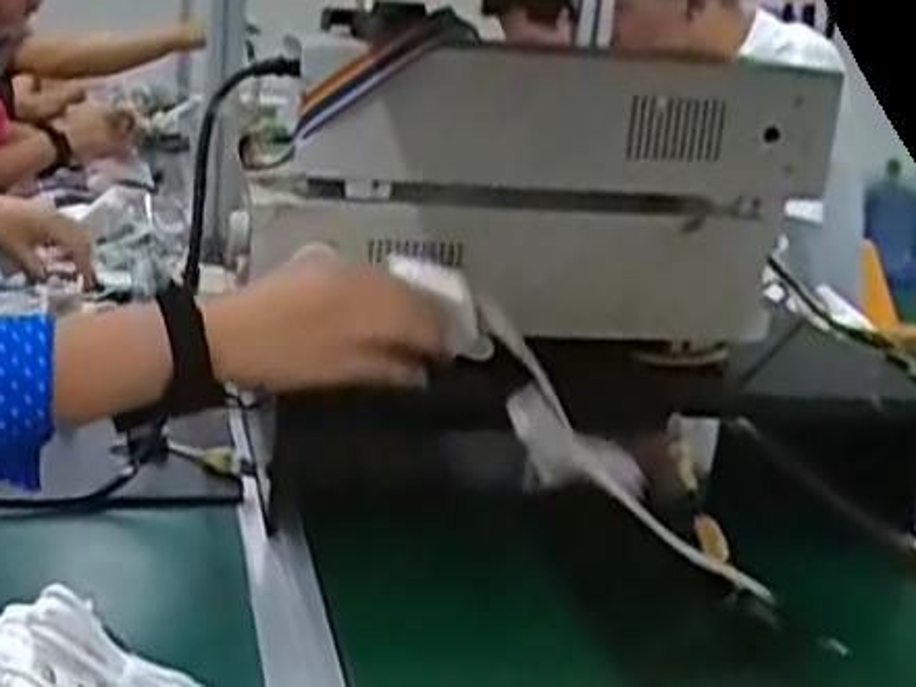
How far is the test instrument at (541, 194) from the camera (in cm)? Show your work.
Endpoints: (246, 172), (781, 209)
Physical size ≈ 36.7 cm
Apparent size = √((781 − 246)² + (209 − 172)²) = 536 px
Focal length ≈ 1290 px
Depth = focal length × physical size / apparent size = 1290 × 36.7 / 536 = 88.3 cm
